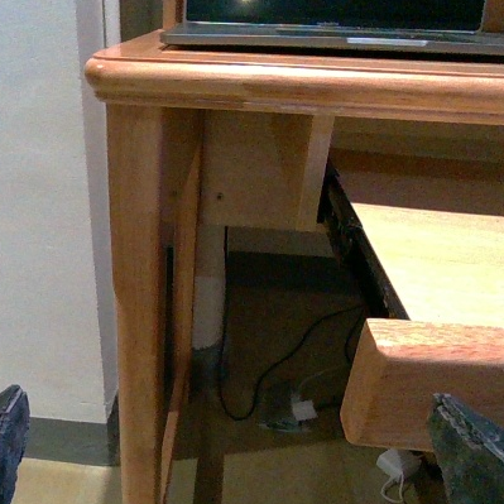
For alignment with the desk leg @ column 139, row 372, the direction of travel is left.
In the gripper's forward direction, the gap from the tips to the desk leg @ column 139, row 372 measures 0.267 m.
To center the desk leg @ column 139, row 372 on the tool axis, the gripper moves 0.045 m left and 0.198 m down.
